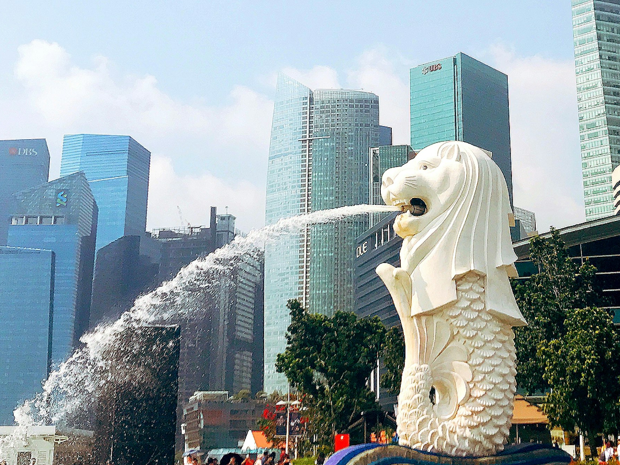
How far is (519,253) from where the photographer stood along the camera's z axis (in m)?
58.8

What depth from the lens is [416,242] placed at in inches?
729

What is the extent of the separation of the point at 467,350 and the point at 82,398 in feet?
87.4

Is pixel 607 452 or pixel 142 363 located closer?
pixel 607 452

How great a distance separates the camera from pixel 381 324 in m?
48.1

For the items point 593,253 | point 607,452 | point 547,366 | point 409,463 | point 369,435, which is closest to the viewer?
point 409,463

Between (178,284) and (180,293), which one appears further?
(180,293)

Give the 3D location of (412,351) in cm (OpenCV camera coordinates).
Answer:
(192, 221, 1844)

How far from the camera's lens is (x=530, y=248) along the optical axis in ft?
149

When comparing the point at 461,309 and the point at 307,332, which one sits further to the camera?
the point at 307,332

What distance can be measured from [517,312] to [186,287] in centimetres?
4805

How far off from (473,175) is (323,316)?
2902 cm

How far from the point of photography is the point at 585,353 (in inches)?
1380

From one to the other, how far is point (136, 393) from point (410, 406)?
69.1ft

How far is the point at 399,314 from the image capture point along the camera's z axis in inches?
697

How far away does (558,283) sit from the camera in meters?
42.5

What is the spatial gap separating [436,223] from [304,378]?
28556mm

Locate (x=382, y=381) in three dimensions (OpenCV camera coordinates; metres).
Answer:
(4.13, 8.28, 55.80)

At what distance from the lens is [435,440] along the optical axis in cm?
1771

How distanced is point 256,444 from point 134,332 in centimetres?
2093

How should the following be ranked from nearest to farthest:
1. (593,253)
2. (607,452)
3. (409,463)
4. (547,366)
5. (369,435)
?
(409,463) < (607,452) < (547,366) < (369,435) < (593,253)

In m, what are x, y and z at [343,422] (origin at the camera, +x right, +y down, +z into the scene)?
(1.61, 8.54, 45.67)

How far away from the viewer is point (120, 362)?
37.6 metres
